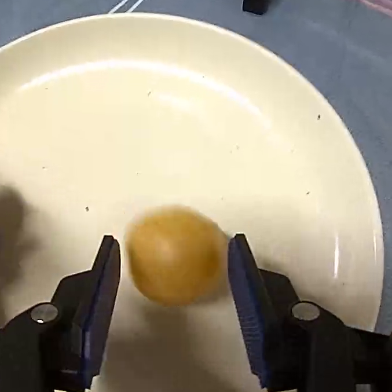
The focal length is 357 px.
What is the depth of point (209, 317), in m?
0.14
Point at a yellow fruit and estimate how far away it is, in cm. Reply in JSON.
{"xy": [175, 255], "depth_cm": 12.4}
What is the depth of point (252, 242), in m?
0.15
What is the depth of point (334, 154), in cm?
15.2
